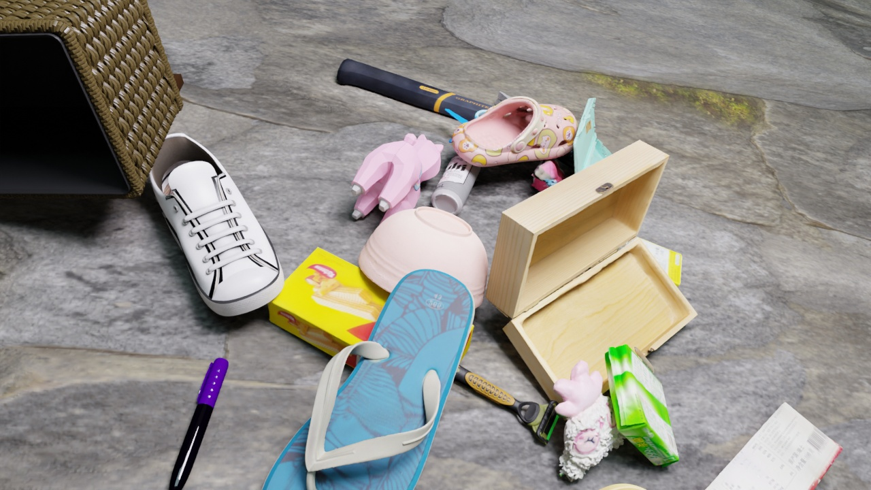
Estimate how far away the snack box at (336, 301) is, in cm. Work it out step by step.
Edges: (285, 279), (372, 328)
True span ≈ 10.5 cm
Span in the image = sqrt((372 - 285)^2 + (328 - 279)^2) = 100 px
Focal length ≈ 620 px
Depth = focal length * true span / span in the image = 620 * 10.5 / 100 = 65.1 cm
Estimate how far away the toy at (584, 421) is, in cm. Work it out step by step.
Edges: (576, 363), (583, 477)
True span ≈ 11.5 cm
Span in the image = sqrt((583 - 576)^2 + (477 - 363)^2) = 114 px
Depth = focal length * true span / span in the image = 620 * 11.5 / 114 = 62.5 cm
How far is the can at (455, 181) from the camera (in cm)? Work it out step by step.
Edges: (466, 162), (442, 210)
True span ≈ 7.3 cm
Span in the image = sqrt((466 - 442)^2 + (210 - 162)^2) = 54 px
Depth = focal length * true span / span in the image = 620 * 7.3 / 54 = 83.8 cm
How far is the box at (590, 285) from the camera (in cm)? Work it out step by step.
Edges: (491, 266), (662, 174)
True span ≈ 22.5 cm
Span in the image = sqrt((662 - 491)^2 + (266 - 174)^2) = 194 px
Depth = focal length * true span / span in the image = 620 * 22.5 / 194 = 71.9 cm
